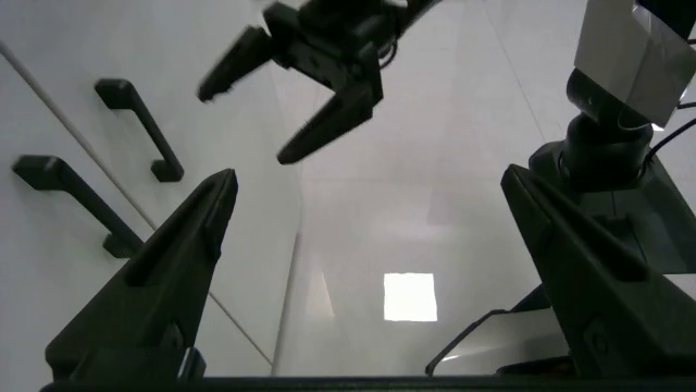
Prompt: Need depth of the spot at pixel x=471, y=240 from the camera. In centimeters, please. Roughly is fine. Number only.
Response: 89

Prompt: Going by depth from the camera, is the spot at pixel x=23, y=175 the nearer one relative to the spot at pixel x=633, y=160?
Response: yes

Prompt: How far does the spot at pixel x=471, y=240 sit from the spot at pixel x=23, y=175 (centimeters)? Roughly is fine. Number only.
Response: 85

Prompt: What's the distance to the spot at pixel x=446, y=364 from the camera position (centimeters)? Roughly is fine. Number only.
Response: 55

